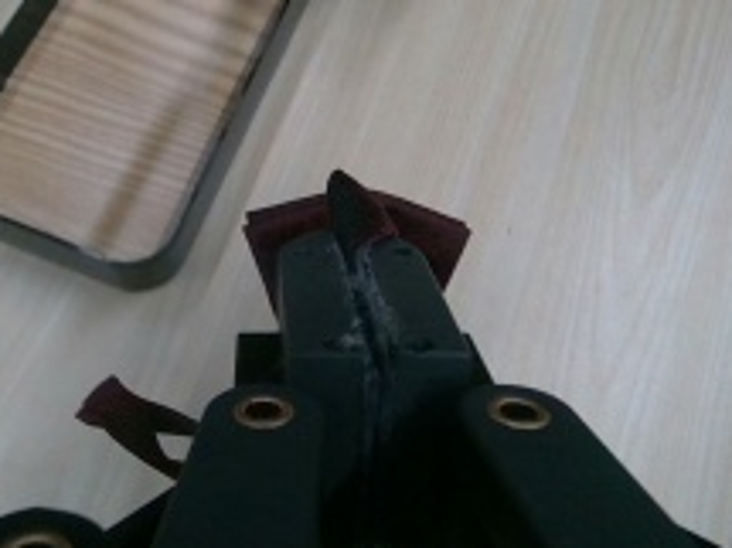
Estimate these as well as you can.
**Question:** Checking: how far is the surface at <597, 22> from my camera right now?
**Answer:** The depth is 34.2 cm.

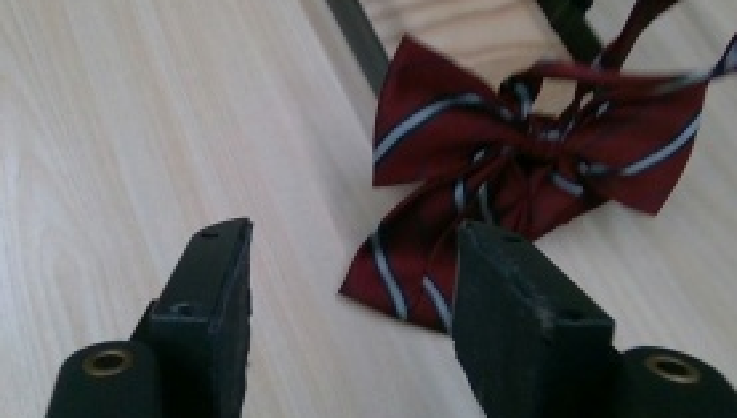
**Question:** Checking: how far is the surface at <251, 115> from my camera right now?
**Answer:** The depth is 26.7 cm.

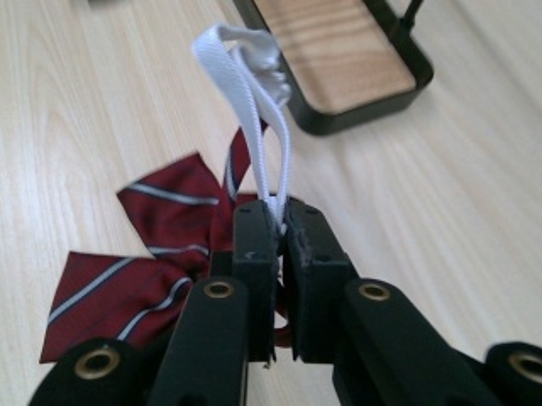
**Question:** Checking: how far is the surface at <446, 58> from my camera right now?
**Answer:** The depth is 31.0 cm.

